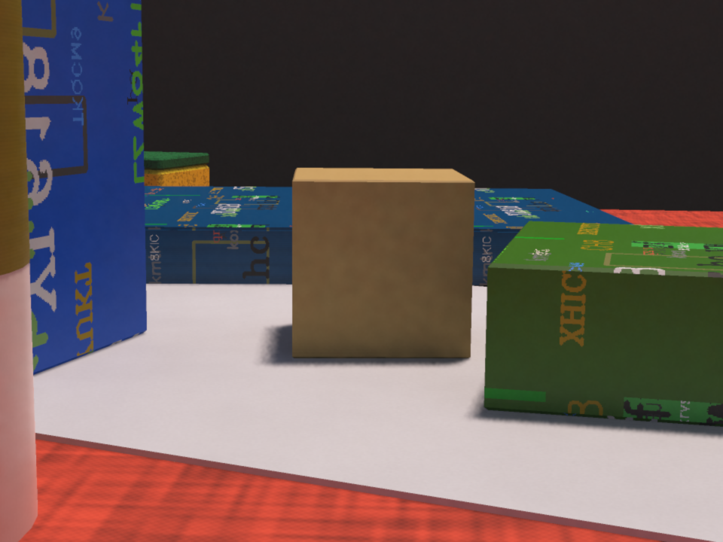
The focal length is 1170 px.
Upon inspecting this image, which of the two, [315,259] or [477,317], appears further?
[477,317]

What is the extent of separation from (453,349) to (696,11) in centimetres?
65.4

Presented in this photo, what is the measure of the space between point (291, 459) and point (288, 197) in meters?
0.30

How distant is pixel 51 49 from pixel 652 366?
0.15 m

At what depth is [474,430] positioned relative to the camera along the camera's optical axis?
22.7cm

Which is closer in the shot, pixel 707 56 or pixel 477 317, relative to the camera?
pixel 477 317

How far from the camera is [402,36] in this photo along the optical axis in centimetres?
88.2

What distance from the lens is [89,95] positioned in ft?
0.92

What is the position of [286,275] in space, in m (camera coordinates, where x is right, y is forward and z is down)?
(-0.025, 0.396, 0.001)

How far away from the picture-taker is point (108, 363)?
0.915 feet

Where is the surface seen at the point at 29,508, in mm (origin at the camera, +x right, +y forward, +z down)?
(-50, 177, 36)

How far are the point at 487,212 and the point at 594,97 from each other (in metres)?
0.46

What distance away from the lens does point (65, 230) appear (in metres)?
0.28

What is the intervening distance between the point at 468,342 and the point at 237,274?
5.06 inches

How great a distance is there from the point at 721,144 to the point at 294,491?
750 millimetres

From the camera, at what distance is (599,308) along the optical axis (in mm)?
232

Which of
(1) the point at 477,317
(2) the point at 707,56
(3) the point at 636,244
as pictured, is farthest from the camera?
(2) the point at 707,56

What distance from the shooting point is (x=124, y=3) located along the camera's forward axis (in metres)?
0.29

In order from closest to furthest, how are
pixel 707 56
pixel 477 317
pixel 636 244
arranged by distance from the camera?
pixel 636 244 → pixel 477 317 → pixel 707 56

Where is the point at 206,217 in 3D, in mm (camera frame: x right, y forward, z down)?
(-56, 424, -20)

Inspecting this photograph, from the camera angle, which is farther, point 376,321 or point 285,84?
point 285,84

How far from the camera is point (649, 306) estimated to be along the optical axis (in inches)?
9.06

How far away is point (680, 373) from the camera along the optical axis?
23.1cm
